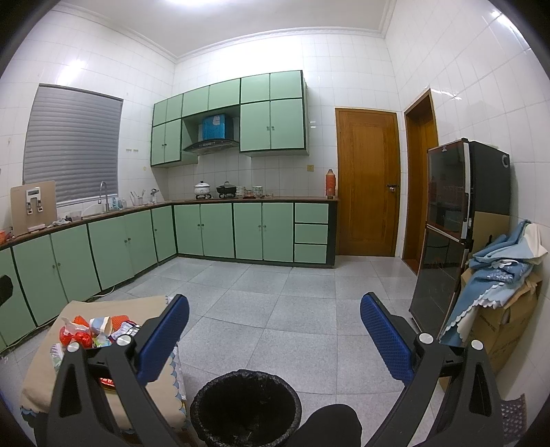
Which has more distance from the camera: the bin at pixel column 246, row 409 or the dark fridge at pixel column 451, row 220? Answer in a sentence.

The dark fridge is the more distant one.

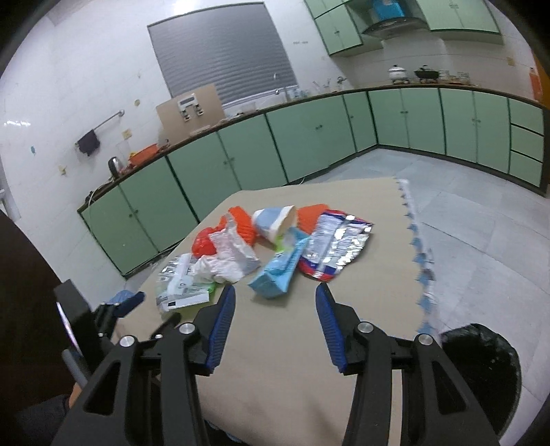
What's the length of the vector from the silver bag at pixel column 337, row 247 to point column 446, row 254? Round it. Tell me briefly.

Estimated: 0.9 m.

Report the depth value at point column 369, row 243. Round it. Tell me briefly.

Estimated at 0.3 m.

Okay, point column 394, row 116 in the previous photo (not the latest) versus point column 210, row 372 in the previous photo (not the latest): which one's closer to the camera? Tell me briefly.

point column 210, row 372 in the previous photo (not the latest)

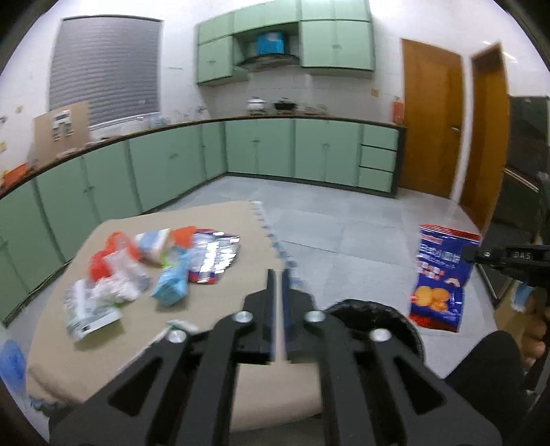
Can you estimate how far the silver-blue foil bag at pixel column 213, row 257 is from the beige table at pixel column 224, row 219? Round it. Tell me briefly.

Roughly 0.2 m in a straight line.

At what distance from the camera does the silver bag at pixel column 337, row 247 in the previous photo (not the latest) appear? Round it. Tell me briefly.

0.3 m.

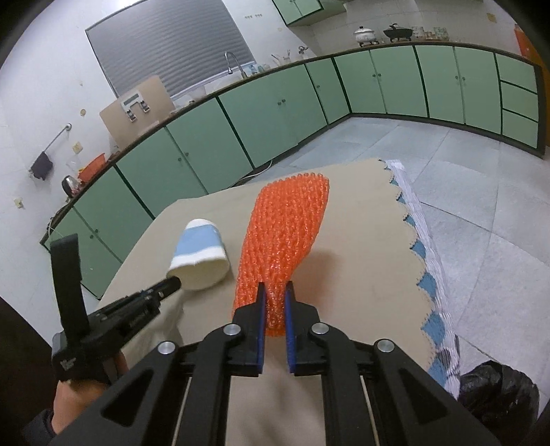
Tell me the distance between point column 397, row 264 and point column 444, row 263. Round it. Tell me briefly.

Just about 0.7 m.

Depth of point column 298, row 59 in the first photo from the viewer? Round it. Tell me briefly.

Depth: 2.3 m.

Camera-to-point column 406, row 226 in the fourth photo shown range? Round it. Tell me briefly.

Somewhere near 0.2 m.

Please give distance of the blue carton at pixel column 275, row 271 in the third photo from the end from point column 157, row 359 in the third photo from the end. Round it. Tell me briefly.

About 0.2 m apart.

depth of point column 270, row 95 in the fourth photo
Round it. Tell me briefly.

Roughly 1.5 m from the viewpoint.

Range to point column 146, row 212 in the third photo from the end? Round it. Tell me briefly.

Close to 1.4 m.

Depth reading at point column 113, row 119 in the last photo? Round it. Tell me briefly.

About 1.1 m from the camera.

